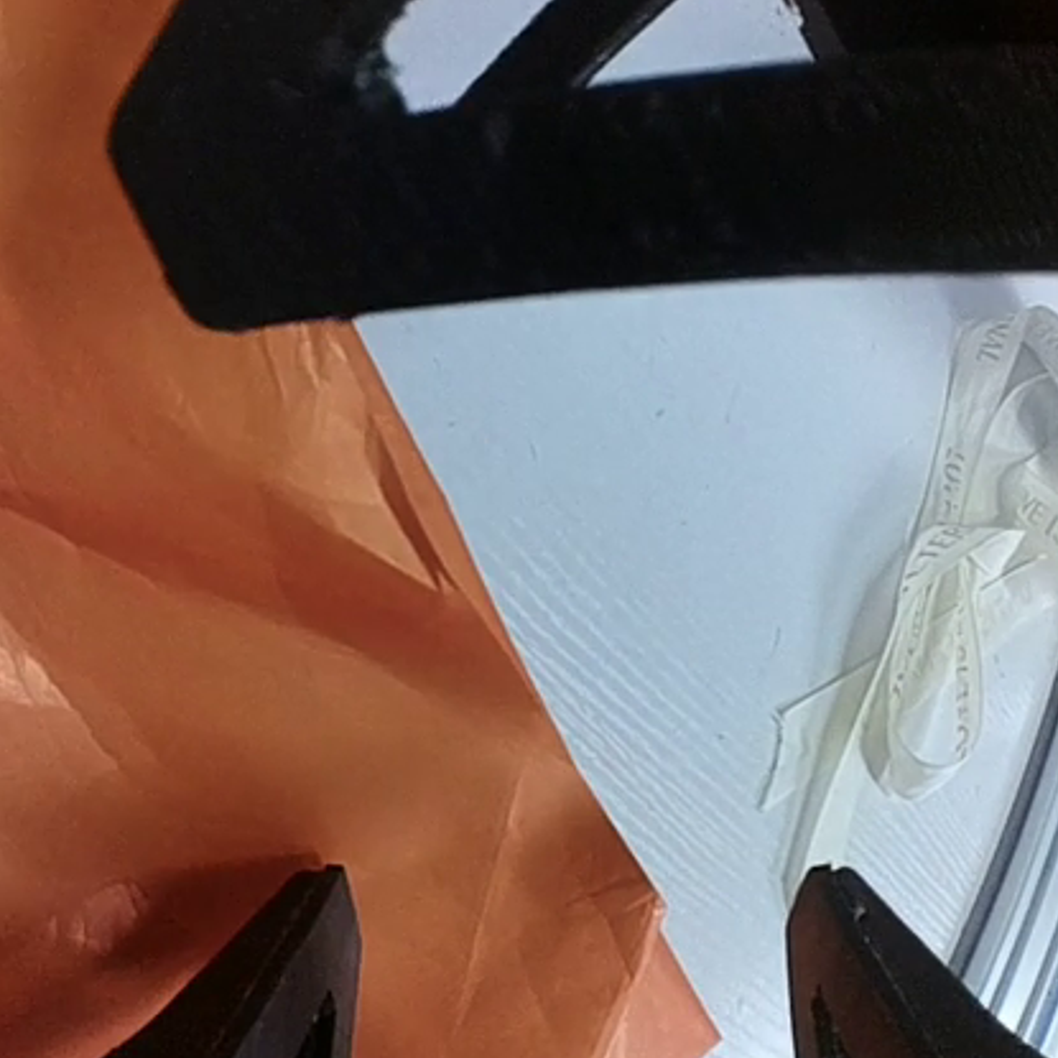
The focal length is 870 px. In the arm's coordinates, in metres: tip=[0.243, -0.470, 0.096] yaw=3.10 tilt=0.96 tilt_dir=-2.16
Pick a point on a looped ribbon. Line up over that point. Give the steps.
Looped ribbon: at (1010, 541)
Where the gripper would land: (359, 846)
Error right in the image ≈ 0.253 m
Error up in the image ≈ 0.092 m
Image right, in the arm's axes = (cos(yaw), sin(yaw)) = (cos(3.10), sin(3.10)) = (-0.999, 0.042)
Image up, in the arm's axes = (-sin(yaw), cos(yaw)) = (-0.042, -0.999)
Move = error right × image right + error up × image up = 0.253 × (-0.999, 0.042) + 0.092 × (-0.042, -0.999) = (-0.257, -0.081) m
Goal = tip + move = (0.243, -0.470) + (-0.257, -0.081) = (-0.014, -0.551) m
Length of the move = √((-0.257)² + (-0.081)²) = 0.269 m
Lined up already (within 0.02 m)? 0.269 ≥ 0.02, so no
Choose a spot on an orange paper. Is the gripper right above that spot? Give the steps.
Orange paper: at (151, 643)
Where the gripper would land: (359, 846)
Error right in the image ≈ -0.041 m
Error up in the image ≈ 0.034 m
Image right, in the arm's axes = (cos(yaw), sin(yaw)) = (cos(3.10), sin(3.10)) = (-0.999, 0.042)
Image up, in the arm's axes = (-sin(yaw), cos(yaw)) = (-0.042, -0.999)
Move = error right × image right + error up × image up = -0.041 × (-0.999, 0.042) + 0.034 × (-0.042, -0.999) = (0.040, -0.036) m
Goal = tip + move = (0.243, -0.470) + (0.040, -0.036) = (0.283, -0.506) m
Length of the move = √(0.040² + (-0.036)²) = 0.054 m
Lined up (within 0.02 m)? 0.054 ≥ 0.02, so no
